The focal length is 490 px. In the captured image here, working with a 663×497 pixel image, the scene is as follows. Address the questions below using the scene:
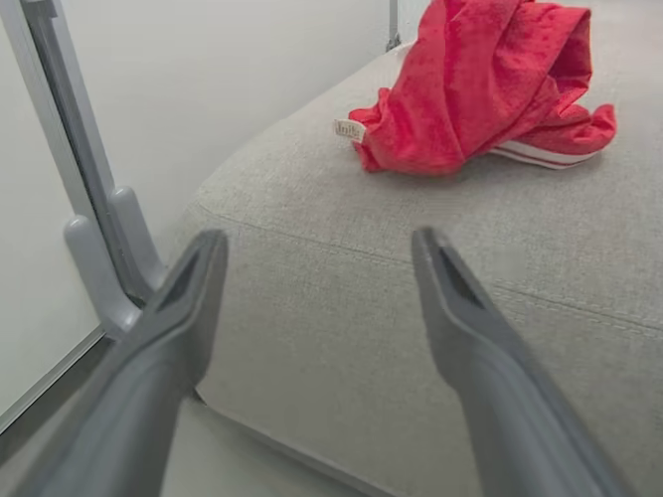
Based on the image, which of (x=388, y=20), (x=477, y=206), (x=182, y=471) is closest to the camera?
(x=477, y=206)

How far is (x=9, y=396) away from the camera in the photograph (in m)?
0.589

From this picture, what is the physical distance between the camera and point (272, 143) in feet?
1.583

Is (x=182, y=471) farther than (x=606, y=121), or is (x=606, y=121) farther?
(x=182, y=471)

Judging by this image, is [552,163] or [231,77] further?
[231,77]

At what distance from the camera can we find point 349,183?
39.3 centimetres

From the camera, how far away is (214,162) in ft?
2.795

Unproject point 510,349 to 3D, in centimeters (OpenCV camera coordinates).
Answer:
(2.7, 1.5, 7.4)

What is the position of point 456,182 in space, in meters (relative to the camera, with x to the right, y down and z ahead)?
(0.096, -0.050, 0.366)

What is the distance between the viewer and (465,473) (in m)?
0.366

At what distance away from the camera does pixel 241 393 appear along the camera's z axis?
0.472m

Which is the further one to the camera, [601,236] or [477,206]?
[477,206]

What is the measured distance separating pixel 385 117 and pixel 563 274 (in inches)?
6.26

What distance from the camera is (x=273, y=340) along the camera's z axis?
15.85 inches

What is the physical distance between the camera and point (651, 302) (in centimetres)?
27.6

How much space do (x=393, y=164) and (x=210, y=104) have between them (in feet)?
1.777

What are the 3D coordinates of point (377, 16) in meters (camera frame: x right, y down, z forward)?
(0.132, -0.658, 1.326)

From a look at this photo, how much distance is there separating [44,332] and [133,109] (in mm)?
315

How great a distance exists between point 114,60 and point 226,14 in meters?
0.245

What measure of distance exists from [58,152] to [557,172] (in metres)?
0.549

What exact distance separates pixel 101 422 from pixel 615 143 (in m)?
0.419

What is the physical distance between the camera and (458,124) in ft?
1.105

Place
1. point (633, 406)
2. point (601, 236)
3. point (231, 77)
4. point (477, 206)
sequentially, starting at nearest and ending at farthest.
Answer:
point (633, 406), point (601, 236), point (477, 206), point (231, 77)
